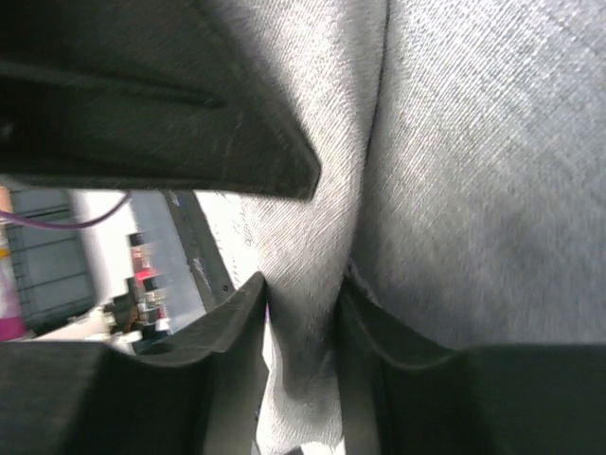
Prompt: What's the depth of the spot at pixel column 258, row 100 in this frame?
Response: Roughly 0.095 meters.

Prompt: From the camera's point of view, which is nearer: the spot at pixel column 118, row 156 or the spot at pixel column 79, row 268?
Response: Looks like the spot at pixel column 118, row 156.

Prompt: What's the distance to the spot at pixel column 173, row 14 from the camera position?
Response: About 0.083 meters from the camera.

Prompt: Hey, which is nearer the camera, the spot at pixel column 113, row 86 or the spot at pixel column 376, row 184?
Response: The spot at pixel column 113, row 86 is in front.

